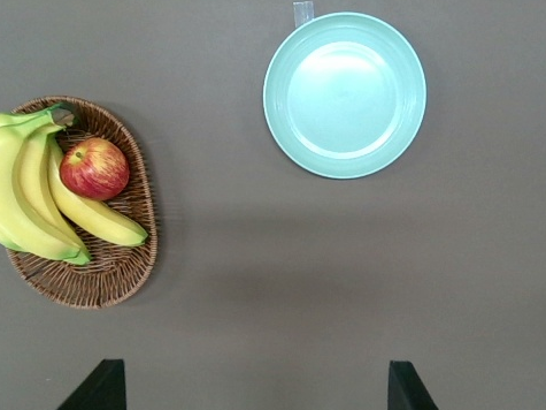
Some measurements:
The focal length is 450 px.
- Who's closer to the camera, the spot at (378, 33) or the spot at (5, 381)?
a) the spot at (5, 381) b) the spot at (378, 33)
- b
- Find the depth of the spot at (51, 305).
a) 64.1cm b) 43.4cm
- a
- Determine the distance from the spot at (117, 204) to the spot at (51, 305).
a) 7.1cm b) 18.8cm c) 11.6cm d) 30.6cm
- b
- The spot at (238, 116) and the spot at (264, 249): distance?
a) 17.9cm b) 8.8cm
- a
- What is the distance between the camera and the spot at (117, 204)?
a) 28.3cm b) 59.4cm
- b
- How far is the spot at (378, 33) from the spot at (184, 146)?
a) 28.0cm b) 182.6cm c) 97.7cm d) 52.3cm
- a
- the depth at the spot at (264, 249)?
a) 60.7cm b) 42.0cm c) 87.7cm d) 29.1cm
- a
